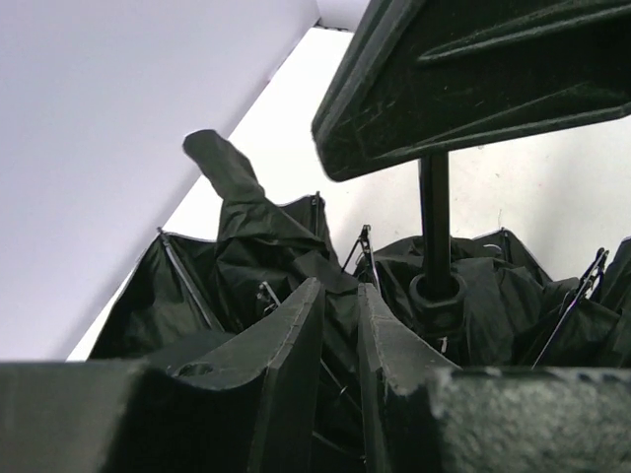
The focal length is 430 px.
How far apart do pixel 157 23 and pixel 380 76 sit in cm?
55.5

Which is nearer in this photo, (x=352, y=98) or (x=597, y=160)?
(x=352, y=98)

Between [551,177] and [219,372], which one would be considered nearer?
[219,372]

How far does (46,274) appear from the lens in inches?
21.42

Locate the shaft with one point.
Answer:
(434, 212)

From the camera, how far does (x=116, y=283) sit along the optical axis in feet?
2.084

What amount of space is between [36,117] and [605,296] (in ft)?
1.856

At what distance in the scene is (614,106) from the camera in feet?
0.321

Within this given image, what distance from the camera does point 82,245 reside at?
57.2cm

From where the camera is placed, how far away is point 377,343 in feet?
0.288

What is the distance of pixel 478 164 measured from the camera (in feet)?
1.818

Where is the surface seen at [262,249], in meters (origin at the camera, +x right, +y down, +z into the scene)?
(-0.033, 0.009, 0.281)

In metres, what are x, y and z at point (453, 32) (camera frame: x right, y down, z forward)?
(0.031, -0.046, 0.094)

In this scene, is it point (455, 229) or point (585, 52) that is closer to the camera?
point (585, 52)

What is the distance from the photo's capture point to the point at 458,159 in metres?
0.567

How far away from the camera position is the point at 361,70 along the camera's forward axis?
10.3 centimetres

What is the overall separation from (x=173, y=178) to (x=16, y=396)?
662 mm

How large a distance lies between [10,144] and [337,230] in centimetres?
36.8
